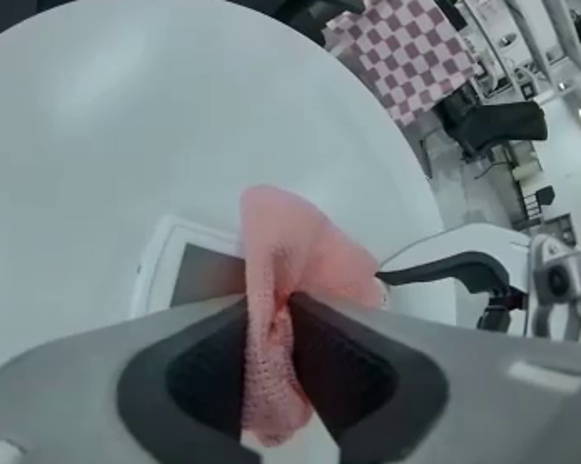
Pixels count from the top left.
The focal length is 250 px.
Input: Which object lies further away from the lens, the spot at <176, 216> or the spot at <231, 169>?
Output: spot at <231, 169>
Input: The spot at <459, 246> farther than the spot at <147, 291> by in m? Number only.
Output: 0.043
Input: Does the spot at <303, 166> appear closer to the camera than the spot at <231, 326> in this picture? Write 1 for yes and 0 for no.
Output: 0
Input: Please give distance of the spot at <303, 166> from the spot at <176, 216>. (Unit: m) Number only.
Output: 0.105
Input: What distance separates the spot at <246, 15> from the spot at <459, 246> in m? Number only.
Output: 0.259
